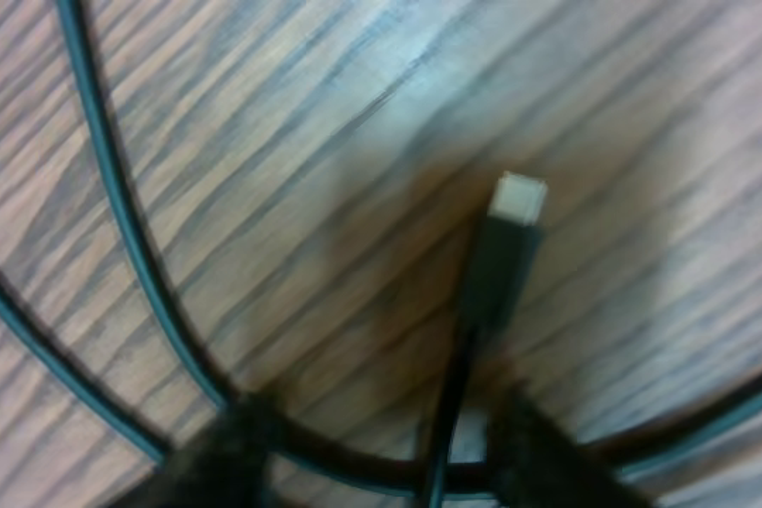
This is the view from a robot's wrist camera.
Query: is the connector located at column 507, row 240 on the gripper's right side
Result: yep
